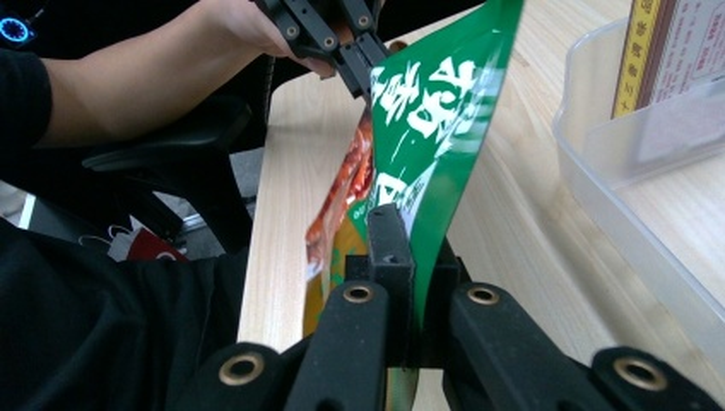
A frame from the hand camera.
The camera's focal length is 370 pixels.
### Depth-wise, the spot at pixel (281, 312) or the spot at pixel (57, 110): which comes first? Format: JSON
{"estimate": "spot at pixel (281, 312)"}

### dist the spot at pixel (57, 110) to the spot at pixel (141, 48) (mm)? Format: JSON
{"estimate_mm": 103}

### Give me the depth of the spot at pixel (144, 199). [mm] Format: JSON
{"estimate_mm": 1321}

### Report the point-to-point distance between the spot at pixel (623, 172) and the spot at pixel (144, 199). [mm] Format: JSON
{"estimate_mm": 1440}

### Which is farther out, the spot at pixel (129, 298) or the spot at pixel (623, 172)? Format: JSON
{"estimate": "spot at pixel (129, 298)"}

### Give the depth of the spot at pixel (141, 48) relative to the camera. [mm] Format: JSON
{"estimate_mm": 355}

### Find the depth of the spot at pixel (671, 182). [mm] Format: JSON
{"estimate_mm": 232}

